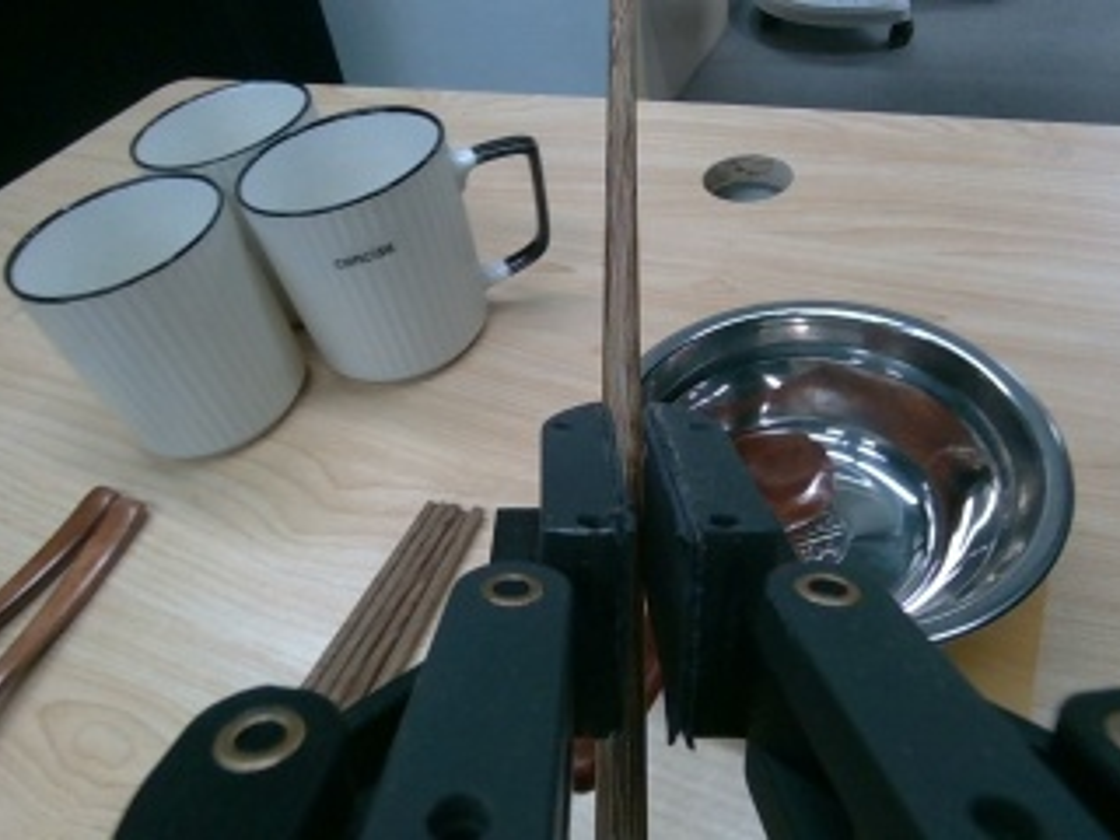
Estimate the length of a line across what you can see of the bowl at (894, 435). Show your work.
Actual size ≈ 12.8 cm
Edge pixels: (747, 308), (1029, 590)
Size in pixels = √((1029 - 747)² + (590 - 308)²) = 399 px
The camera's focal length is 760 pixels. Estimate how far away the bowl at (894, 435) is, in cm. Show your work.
Distance = focal length · actual size / size in pixels = 760 · 12.8 / 399 = 24.4 cm
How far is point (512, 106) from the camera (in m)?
0.537
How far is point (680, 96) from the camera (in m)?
1.774
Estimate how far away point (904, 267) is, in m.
0.354
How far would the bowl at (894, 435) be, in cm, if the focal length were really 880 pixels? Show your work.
Distance = focal length · actual size / size in pixels = 880 · 12.8 / 399 = 28.2 cm
